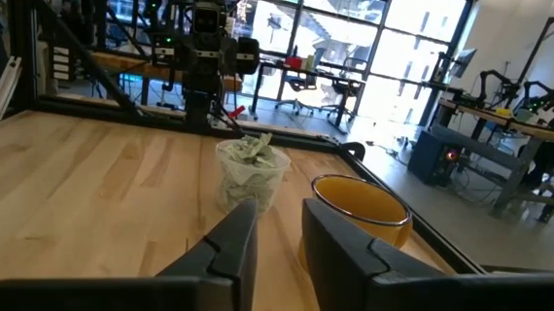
Should you shift left or right to be lined up with the translucent cup located at (249, 182)?
[A] left
[B] right
A
Along the approach direction, how far must the gripper still advance to reach the translucent cup located at (249, 182)?
[A] 0.15 metres
[B] 0.28 metres
[C] 0.07 metres
B
